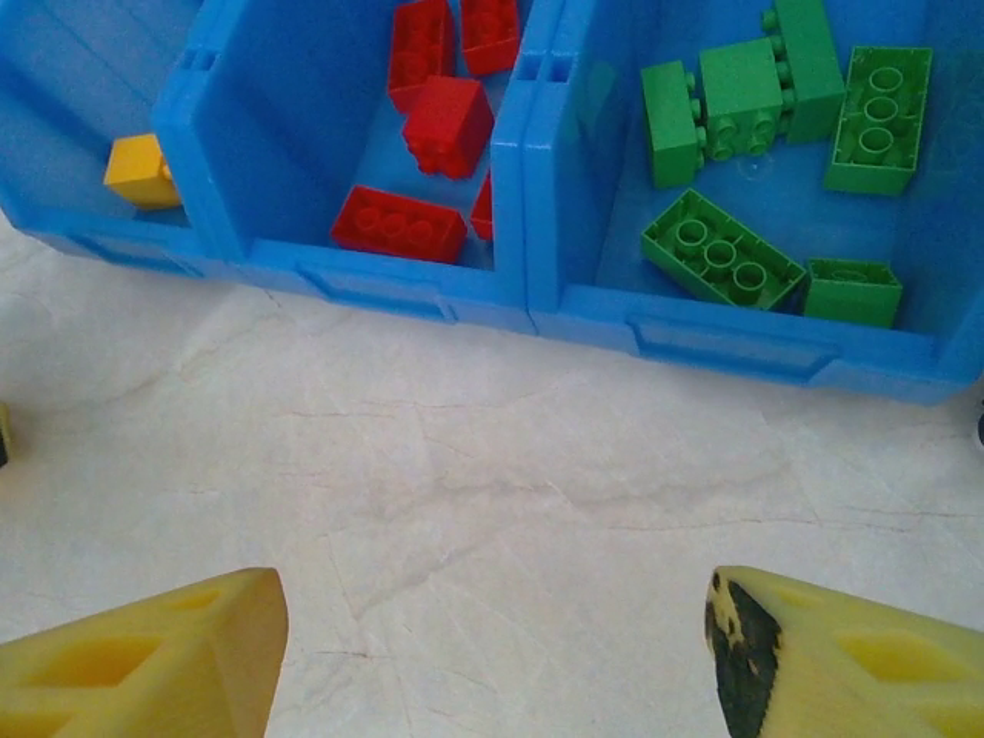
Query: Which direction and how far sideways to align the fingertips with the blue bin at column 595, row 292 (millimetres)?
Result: right: 41
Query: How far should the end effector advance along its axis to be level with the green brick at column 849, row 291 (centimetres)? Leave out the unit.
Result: 15.5
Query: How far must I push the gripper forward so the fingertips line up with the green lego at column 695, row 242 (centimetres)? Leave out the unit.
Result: 20.8
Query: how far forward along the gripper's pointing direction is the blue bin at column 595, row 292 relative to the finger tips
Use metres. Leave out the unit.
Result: 0.158
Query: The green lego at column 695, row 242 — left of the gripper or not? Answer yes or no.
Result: no
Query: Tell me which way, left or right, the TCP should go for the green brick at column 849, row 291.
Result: right
